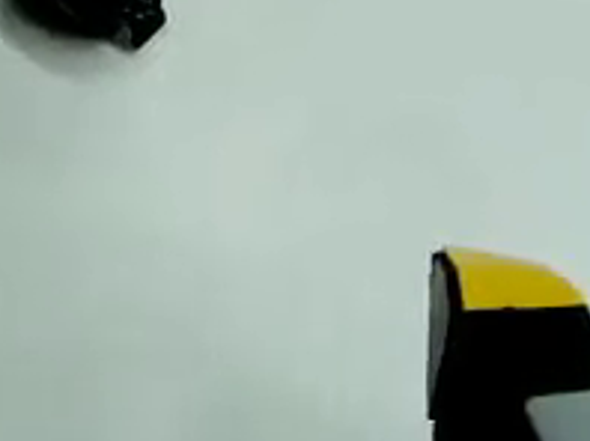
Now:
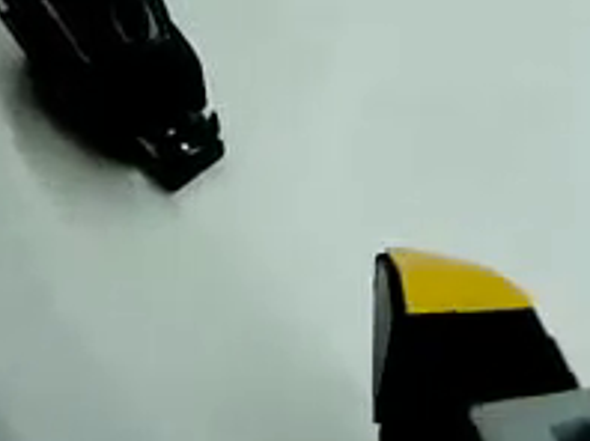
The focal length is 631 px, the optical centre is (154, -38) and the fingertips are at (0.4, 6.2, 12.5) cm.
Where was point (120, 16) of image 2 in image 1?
out of view
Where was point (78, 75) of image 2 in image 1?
out of view
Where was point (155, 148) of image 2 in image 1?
[121, 20]
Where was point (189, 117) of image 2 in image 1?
out of view
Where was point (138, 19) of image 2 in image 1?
out of view
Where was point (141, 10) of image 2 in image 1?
out of view
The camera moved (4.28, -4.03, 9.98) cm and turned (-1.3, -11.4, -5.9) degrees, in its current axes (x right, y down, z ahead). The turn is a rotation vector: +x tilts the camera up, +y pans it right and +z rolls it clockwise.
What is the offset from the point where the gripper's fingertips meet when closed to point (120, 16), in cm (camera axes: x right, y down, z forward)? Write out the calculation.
In image 1: out of view, so can't triangulate
Depth ~ 20.2 cm
Right of the camera = (x - centre x) * depth / focal length = (120 - 154) * 20.2 / 631 = -1.1 cm
Down from the camera = (y - centre y) * depth / focal length = (16 - (-38)) * 20.2 / 631 = 1.7 cm
From the fingertips = (right, down, depth) - fingertips = (-1.1, 1.7, 20.2) - (0.4, 6.2, 12.5) = (-1.5, -4.5, 7.7) cm
Between the fingers? no
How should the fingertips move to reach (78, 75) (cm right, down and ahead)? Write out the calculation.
In image 1: out of view, so can't triangulate
Depth ~ 20.4 cm
Right of the camera = (x - centre x) * depth / focal length = (78 - 154) * 20.4 / 631 = -2.5 cm
Down from the camera = (y - centre y) * depth / focal length = (75 - (-38)) * 20.4 / 631 = 3.7 cm
From the fingertips = (right, down, depth) - fingertips = (-2.5, 3.7, 20.4) - (0.4, 6.2, 12.5) = (-2.9, -2.5, 7.9) cm
Between the fingers? no
